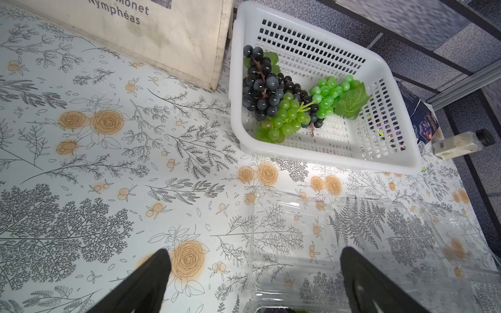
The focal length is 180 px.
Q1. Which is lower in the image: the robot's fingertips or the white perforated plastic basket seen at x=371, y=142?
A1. the robot's fingertips

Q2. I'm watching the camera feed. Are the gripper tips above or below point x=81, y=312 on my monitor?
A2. above

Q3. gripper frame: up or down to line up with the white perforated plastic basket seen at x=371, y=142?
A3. down

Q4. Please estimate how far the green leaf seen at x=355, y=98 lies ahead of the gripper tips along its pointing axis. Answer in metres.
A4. 0.323 m

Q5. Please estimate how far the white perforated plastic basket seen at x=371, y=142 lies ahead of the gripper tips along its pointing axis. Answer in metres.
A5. 0.289 m

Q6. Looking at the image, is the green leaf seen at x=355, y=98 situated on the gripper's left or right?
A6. right

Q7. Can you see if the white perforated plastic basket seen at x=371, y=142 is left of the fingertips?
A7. no

